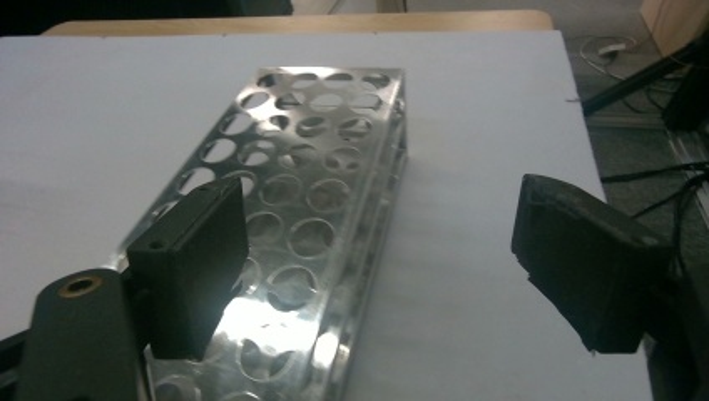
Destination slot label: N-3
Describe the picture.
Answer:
A shiny metal rack with rows of round holes sits on a white table, with two dark gripper fingers in the foreground.
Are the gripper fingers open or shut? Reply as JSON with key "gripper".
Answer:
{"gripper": "open"}
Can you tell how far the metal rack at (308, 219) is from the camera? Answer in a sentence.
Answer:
I'd estimate 160 mm.
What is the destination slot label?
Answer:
N-3
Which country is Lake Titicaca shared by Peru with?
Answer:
Bolivia
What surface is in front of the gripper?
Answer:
A white tabletop
